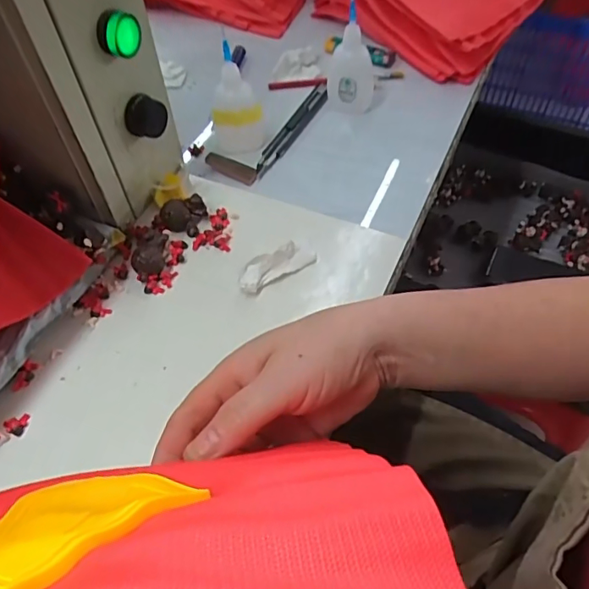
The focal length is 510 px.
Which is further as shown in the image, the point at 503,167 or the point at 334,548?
the point at 503,167

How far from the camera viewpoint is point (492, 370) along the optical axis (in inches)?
12.27

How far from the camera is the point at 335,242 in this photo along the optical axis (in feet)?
1.363

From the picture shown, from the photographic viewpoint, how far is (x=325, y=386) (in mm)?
262

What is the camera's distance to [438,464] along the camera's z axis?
0.477m

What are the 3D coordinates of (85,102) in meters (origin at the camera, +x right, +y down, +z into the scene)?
(-0.141, -0.130, 0.347)

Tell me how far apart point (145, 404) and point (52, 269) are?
4.94 inches

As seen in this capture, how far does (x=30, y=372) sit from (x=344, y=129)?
352 millimetres

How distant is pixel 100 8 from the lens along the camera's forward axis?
1.095 feet

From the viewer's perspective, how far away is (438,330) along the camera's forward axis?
0.293 meters

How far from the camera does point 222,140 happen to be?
0.483 metres

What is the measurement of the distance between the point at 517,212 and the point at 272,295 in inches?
23.15

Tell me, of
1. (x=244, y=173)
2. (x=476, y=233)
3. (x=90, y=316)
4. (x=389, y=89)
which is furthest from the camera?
(x=476, y=233)

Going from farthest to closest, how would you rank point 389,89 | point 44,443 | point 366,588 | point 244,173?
point 389,89 > point 244,173 > point 44,443 > point 366,588

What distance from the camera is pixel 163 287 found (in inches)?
15.72

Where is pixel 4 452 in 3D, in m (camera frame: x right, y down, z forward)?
(-0.186, 0.101, 0.328)

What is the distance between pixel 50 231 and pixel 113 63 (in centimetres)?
12.9

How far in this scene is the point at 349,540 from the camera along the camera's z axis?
0.158 m

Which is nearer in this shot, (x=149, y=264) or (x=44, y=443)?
(x=44, y=443)

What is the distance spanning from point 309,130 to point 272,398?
327 millimetres

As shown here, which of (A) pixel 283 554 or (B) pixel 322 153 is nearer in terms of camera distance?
(A) pixel 283 554

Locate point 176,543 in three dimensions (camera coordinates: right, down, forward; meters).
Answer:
(-0.035, 0.074, 0.153)

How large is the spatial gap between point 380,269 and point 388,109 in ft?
0.631
